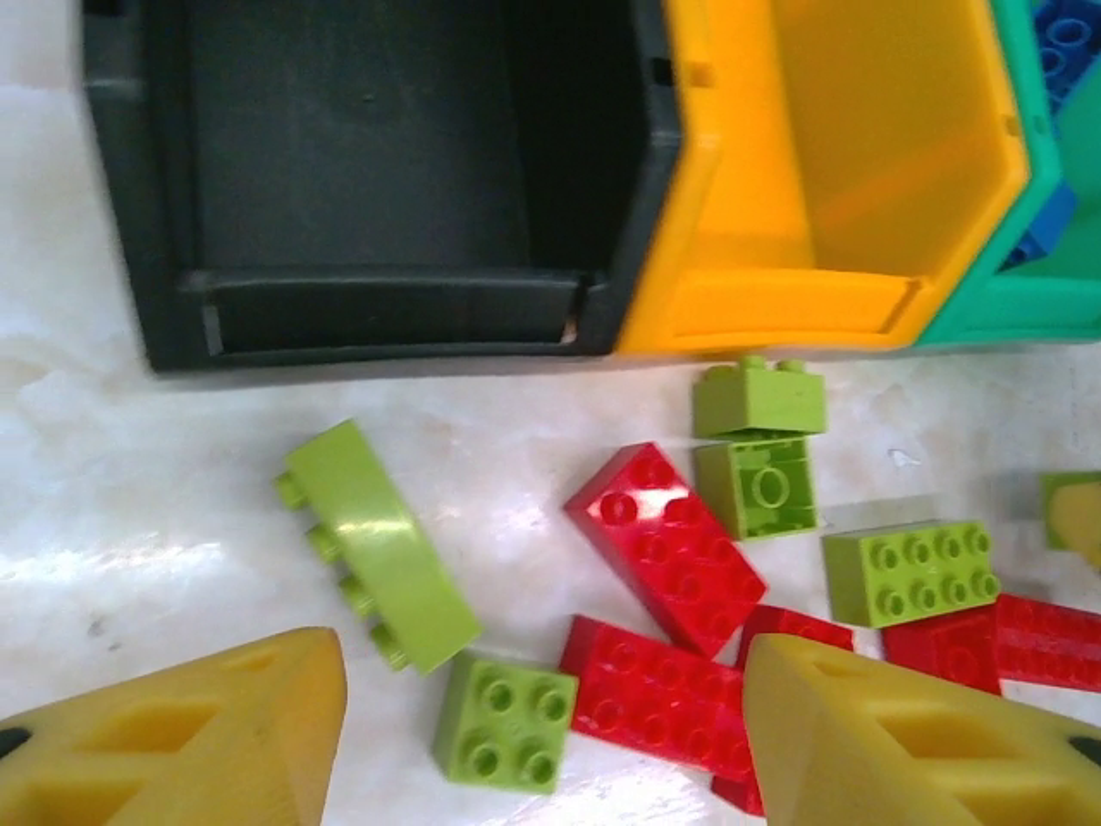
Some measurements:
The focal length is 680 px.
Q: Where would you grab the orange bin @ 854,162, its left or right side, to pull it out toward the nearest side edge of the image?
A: right
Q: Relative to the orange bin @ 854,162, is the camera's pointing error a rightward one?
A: no
